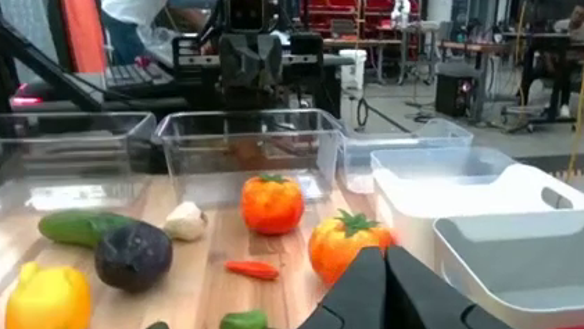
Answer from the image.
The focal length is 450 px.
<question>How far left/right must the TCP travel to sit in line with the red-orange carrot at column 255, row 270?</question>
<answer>3.5 inches left</answer>
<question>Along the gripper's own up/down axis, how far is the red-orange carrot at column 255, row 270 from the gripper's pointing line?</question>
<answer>6.4 inches down</answer>
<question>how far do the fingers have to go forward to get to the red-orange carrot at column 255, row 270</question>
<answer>about 10.8 inches</answer>
